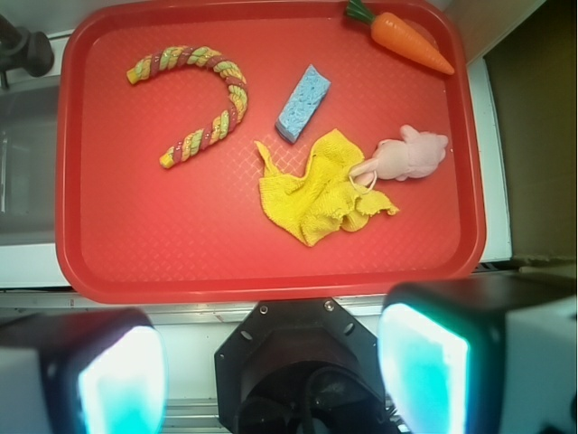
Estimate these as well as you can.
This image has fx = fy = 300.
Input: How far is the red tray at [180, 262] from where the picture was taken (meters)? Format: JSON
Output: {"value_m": 0.286}
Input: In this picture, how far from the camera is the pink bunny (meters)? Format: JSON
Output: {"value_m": 0.267}
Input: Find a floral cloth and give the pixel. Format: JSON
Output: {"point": null}
